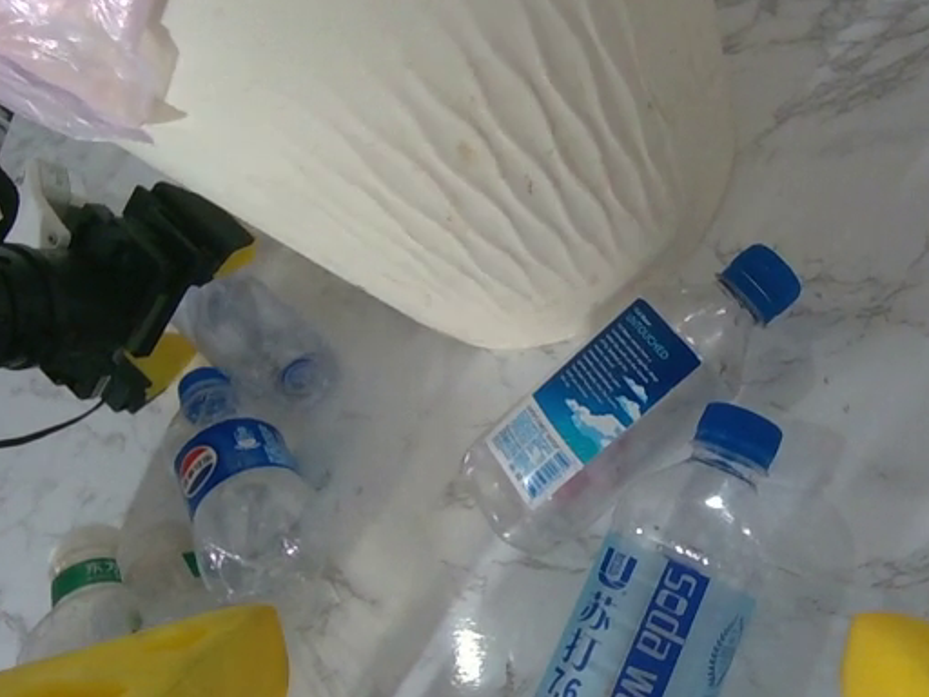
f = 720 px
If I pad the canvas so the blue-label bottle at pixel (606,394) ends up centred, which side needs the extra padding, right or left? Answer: Right.
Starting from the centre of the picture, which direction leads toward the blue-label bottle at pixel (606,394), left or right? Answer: Right.
